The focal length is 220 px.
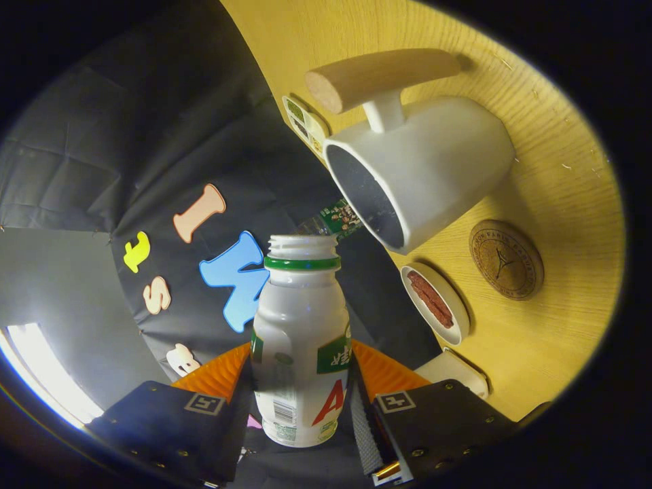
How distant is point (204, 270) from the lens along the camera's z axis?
0.801 metres

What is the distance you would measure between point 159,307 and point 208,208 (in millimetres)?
609

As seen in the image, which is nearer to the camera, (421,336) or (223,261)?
(421,336)

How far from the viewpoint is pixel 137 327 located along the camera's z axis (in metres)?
0.845

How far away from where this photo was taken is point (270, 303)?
98 mm

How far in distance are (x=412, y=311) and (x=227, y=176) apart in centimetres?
92.6

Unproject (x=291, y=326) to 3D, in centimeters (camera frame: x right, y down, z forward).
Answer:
(-1.5, 4.2, 9.2)

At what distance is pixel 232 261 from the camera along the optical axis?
31.04 inches

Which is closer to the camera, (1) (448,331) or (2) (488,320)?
(2) (488,320)

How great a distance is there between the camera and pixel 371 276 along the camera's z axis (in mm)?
694

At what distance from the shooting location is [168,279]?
823mm

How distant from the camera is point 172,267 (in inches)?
32.52

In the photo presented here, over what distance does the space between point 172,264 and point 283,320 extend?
3.269 feet

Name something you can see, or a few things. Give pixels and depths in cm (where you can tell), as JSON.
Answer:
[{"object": "wooden counter", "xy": [563, 325]}, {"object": "white cup", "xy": [427, 176], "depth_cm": 8.2}, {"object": "round coaster", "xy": [505, 259]}, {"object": "white bottle", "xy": [301, 340], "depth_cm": 9.1}]

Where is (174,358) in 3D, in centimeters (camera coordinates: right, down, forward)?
(-72.7, 64.3, 76.4)

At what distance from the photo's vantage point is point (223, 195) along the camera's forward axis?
0.831 meters

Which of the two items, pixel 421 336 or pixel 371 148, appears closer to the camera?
pixel 371 148

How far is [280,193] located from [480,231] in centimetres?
73.0
